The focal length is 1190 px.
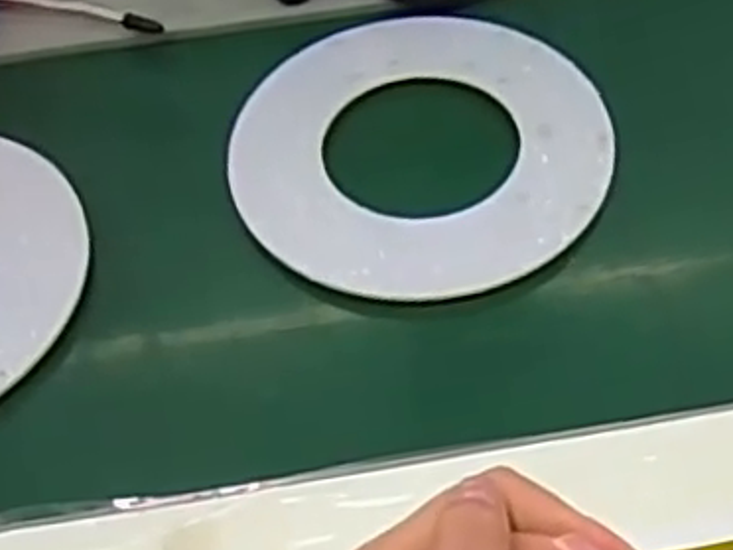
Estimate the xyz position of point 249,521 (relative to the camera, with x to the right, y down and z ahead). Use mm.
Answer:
(-48, 102, 497)

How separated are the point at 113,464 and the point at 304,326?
105 millimetres

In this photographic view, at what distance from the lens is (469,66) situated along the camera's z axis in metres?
0.644

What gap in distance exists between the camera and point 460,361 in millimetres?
560

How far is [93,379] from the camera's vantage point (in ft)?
1.813

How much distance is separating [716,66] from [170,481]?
37.8 centimetres

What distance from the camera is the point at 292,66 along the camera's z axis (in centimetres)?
65.5

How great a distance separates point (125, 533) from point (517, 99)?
0.296 m

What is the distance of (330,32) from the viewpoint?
2.213ft

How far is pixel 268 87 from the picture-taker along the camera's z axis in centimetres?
64.4

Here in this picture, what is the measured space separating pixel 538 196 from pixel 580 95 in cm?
7.3

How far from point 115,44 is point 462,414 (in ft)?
0.968

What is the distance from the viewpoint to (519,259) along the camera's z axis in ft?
1.857

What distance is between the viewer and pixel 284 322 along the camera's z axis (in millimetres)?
561

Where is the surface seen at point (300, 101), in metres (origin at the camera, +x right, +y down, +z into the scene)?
(-0.033, -0.091, 0.636)

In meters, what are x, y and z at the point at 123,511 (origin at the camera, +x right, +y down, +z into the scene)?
(-0.101, 0.099, 0.507)

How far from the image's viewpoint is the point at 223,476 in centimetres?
54.3
